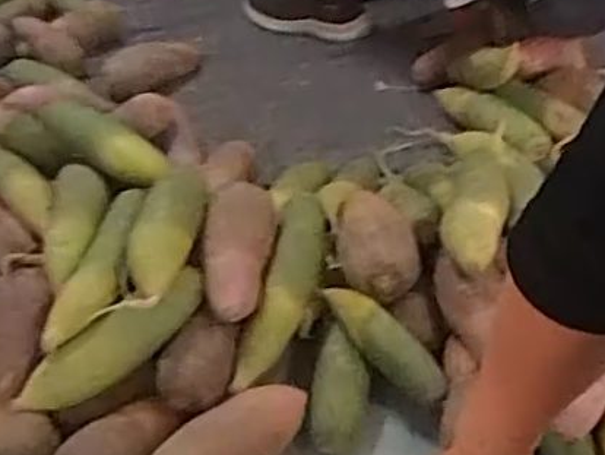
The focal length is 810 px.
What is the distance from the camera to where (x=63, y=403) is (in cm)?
74.8

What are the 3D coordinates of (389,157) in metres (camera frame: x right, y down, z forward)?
(0.122, -0.098, 1.146)

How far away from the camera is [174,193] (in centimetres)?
83.4

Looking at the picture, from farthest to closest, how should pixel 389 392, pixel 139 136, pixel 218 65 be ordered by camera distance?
pixel 218 65
pixel 139 136
pixel 389 392

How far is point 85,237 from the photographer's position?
84.3 cm

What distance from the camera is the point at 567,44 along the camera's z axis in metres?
1.21

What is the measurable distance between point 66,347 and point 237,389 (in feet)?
0.55

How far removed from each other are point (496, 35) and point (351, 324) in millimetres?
700

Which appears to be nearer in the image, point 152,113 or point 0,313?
point 0,313

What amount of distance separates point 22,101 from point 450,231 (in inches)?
23.89

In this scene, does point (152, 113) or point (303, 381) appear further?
point (152, 113)

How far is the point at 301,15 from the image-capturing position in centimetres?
150.1

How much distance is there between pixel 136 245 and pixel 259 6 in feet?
2.94

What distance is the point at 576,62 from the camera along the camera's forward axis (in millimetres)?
1225

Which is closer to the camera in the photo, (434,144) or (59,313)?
(59,313)

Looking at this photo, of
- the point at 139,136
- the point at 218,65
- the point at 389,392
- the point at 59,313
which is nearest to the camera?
the point at 59,313

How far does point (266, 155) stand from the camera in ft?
3.66

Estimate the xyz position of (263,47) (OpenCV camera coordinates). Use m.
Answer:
(-0.070, -0.323, 1.452)

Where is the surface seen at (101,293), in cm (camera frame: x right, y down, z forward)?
(-19.1, 6.3, 76.8)

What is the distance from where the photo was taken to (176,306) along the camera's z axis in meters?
0.77

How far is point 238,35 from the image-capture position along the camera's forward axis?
149.9 cm

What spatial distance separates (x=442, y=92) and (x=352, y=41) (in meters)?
0.25

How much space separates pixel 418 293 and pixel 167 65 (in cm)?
66.4
